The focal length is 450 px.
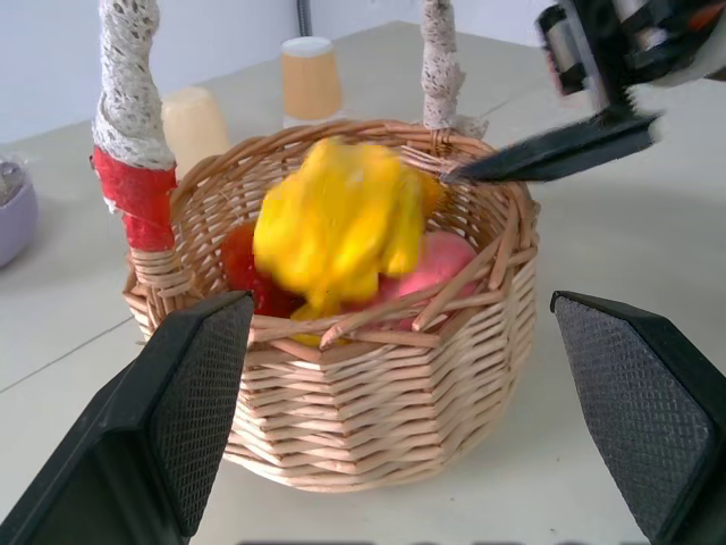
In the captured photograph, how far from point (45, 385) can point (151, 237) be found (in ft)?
0.597

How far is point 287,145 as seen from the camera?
283 mm

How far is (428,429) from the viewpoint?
182 mm

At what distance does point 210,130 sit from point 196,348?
14.80 inches

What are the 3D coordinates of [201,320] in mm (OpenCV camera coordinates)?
(-27, 8, 76)

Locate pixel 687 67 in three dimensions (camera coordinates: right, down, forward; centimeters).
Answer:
(11.2, -7.1, 15.2)

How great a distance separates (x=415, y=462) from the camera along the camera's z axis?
0.643ft

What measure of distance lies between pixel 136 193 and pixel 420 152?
17.7 centimetres

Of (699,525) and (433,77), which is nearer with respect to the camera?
(699,525)

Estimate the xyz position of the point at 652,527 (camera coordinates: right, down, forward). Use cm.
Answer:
(4.4, 3.9, 6.8)

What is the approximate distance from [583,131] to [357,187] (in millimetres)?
82

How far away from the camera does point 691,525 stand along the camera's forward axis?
6.2 cm

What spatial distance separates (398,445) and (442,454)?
2.2 centimetres

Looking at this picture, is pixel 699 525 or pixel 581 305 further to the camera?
pixel 581 305

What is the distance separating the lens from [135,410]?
59mm

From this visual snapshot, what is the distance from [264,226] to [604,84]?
0.450 ft

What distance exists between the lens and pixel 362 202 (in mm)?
175

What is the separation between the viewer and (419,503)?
199mm

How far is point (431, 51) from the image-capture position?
0.760 feet

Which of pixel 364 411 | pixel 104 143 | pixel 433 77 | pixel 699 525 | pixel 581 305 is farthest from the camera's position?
pixel 433 77

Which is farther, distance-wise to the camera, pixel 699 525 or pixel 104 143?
pixel 104 143

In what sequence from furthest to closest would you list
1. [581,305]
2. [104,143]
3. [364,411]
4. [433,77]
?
[433,77]
[364,411]
[104,143]
[581,305]

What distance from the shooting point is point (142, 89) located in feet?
0.422
